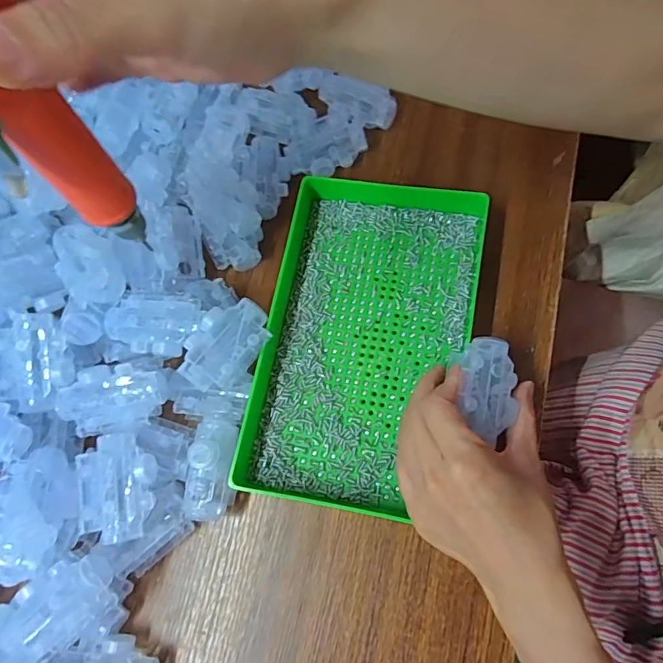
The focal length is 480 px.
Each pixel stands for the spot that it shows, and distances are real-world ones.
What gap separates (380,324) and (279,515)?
0.161 meters

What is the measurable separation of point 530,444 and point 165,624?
11.10 inches

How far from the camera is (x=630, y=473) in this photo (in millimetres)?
384

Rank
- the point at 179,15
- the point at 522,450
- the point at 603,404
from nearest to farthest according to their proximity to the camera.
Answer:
the point at 179,15 < the point at 522,450 < the point at 603,404

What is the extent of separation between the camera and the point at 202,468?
0.330 m

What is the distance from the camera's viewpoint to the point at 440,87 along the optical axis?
250mm

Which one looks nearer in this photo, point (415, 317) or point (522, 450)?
point (522, 450)

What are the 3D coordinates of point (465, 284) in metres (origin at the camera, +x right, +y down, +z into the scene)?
(0.104, -0.036, 0.365)

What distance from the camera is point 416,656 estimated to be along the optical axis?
30.8 centimetres

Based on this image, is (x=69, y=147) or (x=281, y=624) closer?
(x=69, y=147)

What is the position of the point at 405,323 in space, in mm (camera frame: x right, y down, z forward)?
(58, -6, 366)

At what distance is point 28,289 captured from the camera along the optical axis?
1.216 ft

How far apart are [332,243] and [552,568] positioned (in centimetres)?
27.5

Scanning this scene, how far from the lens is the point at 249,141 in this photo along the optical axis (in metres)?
0.425

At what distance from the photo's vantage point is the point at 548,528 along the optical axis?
255mm

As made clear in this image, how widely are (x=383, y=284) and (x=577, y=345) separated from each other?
51.2 cm

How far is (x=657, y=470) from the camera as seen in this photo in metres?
0.365

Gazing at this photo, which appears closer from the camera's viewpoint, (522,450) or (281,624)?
(522,450)

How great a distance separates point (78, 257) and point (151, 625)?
0.265 meters

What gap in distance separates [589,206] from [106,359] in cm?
47.5

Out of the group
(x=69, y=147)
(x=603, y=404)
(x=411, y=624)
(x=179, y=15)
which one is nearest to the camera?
(x=179, y=15)

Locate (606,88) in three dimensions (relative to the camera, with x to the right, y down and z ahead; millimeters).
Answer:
(151, -132, 256)

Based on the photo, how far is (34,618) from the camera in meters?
0.299
